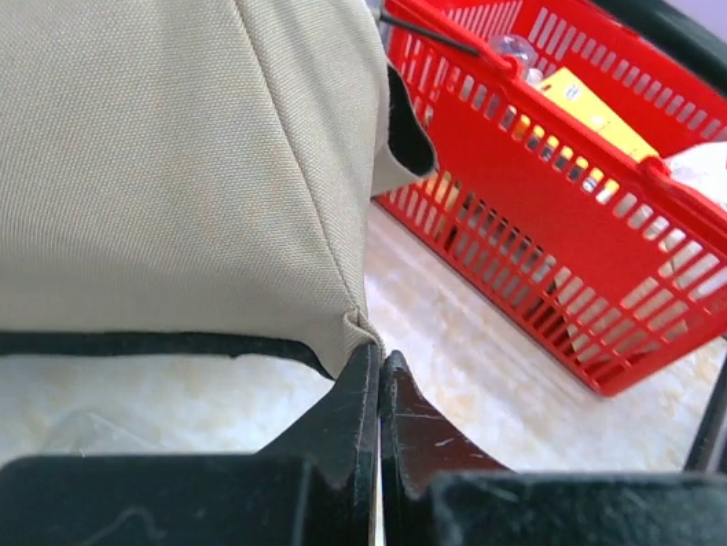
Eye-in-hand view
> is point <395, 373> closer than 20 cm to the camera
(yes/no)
Yes.
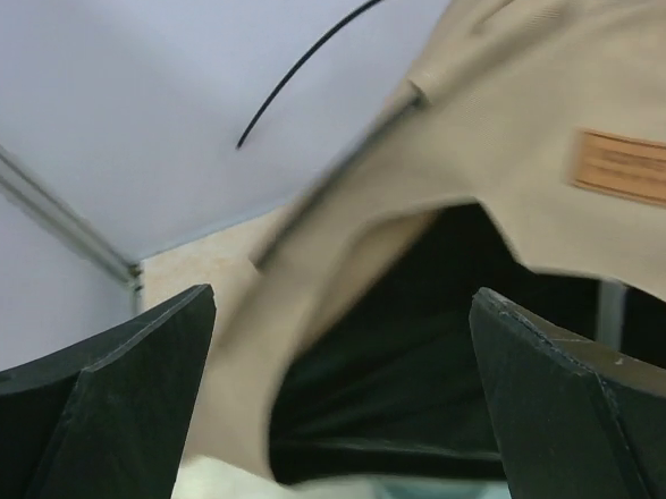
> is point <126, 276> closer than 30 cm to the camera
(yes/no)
No.
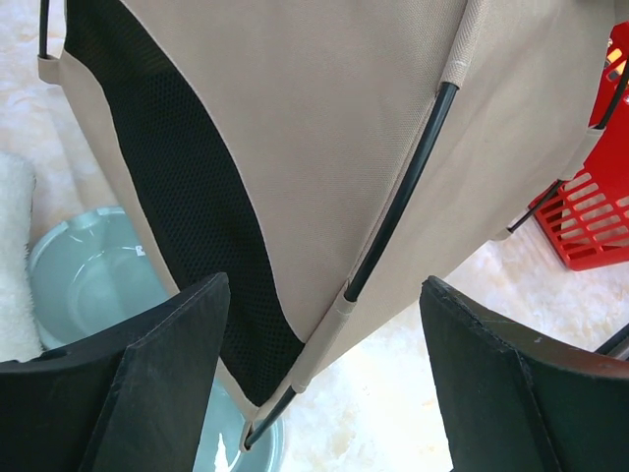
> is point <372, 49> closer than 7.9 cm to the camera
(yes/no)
No.
